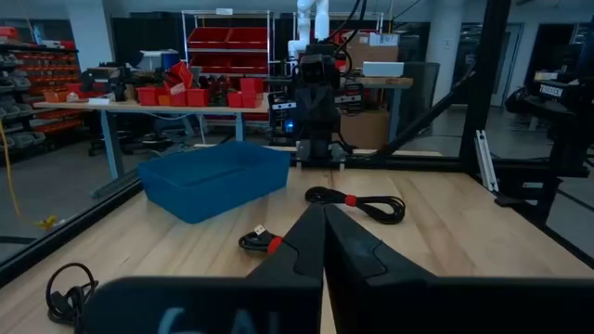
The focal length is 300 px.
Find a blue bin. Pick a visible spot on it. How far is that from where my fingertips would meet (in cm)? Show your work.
Where the fingertips would meet: at (327, 222), depth ~ 11.0 cm
Blue bin: at (234, 176), depth ~ 52.8 cm
Ahead = object depth - fingertip depth = 52.8 - 11.0 = 41.8 cm
Right of the fingertips ~ -12.4 cm
Down from the fingertips ~ -0.8 cm
Straight-line distance = sqrt(ahead**2 + right**2 + down**2) = sqrt(41.8**2 + (-12.4)**2 + (-0.8)**2) = 43.6 cm
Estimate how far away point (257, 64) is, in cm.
422.1
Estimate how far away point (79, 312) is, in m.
0.31
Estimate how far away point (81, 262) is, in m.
0.40
